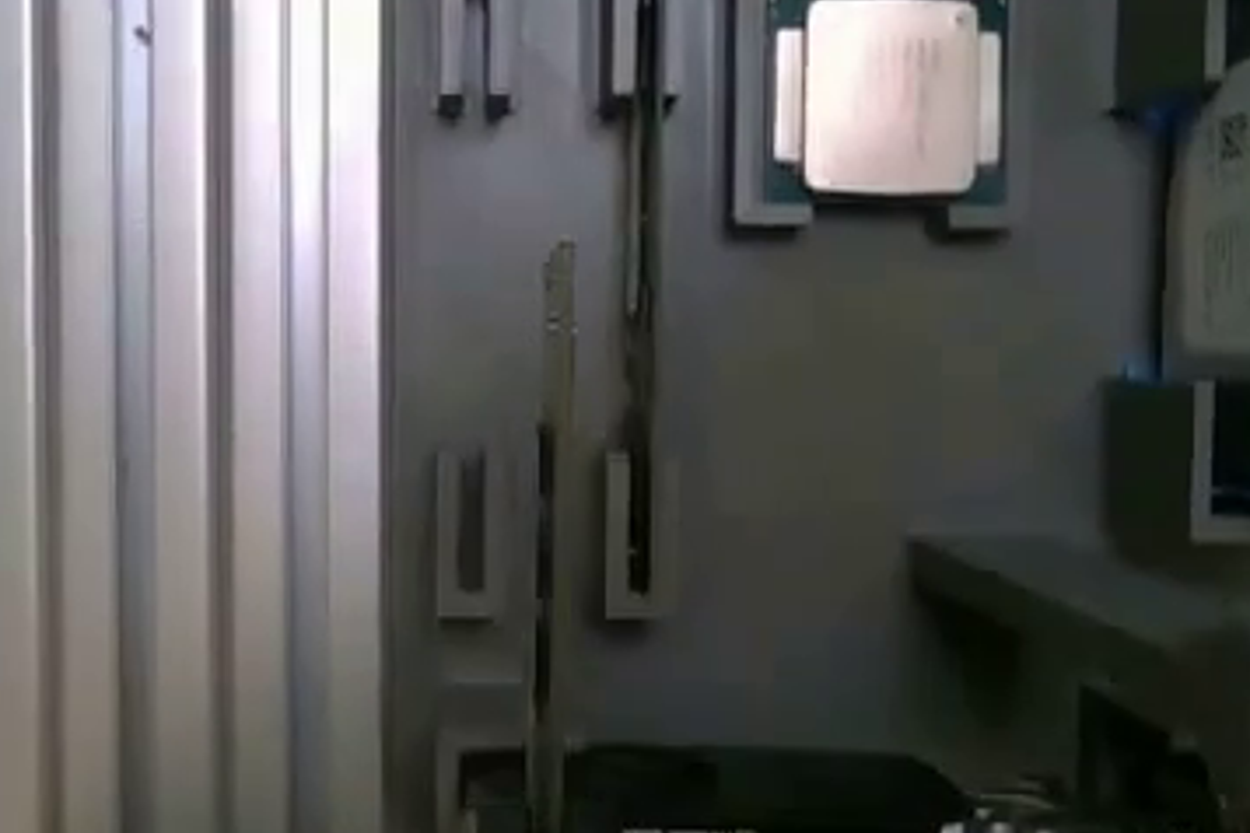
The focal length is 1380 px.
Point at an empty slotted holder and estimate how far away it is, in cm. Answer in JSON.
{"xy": [498, 47], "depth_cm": 30.1}
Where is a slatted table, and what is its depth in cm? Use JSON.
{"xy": [22, 442], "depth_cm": 31.6}
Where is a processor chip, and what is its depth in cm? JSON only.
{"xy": [891, 96], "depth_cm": 29.2}
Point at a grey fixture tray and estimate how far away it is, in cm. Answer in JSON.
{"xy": [824, 442], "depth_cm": 30.9}
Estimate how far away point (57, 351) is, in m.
0.316
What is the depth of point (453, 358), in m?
0.309
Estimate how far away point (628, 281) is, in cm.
30.4
